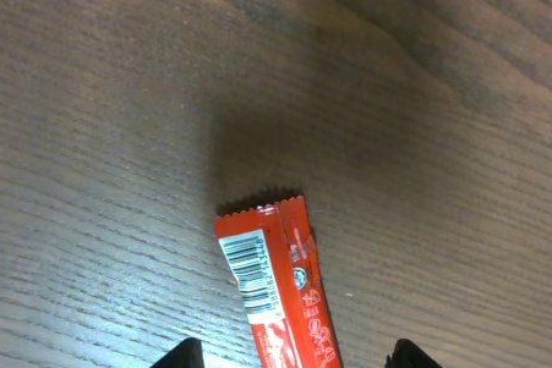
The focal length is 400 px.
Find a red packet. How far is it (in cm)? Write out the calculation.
Position in the image: (263, 234)
Edges: (255, 336), (329, 317)
Apparent span = √((329 − 255)² + (336 − 317)²) = 76 px
Real span ≈ 2.9 cm
Depth = focal length × real span ÷ apparent span = 400 × 2.9 ÷ 76 = 15.3 cm
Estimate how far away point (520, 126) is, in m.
0.156
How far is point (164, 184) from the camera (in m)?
0.142
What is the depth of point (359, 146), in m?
0.149
